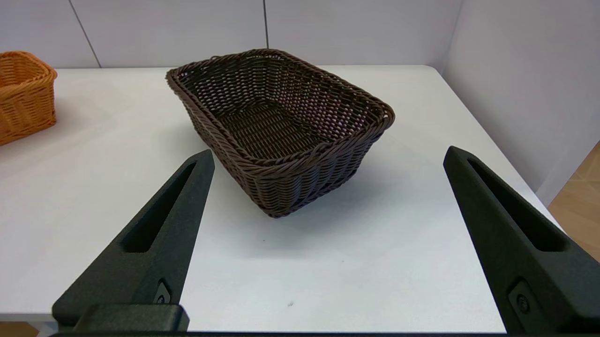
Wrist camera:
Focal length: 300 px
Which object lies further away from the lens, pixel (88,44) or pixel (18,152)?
pixel (88,44)

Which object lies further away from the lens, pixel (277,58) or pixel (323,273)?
pixel (277,58)

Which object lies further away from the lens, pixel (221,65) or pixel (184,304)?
pixel (221,65)

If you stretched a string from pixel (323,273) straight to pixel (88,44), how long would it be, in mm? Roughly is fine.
764 mm

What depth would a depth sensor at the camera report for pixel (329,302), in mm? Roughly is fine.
278 mm

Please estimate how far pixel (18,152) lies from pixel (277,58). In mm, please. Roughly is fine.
443 mm

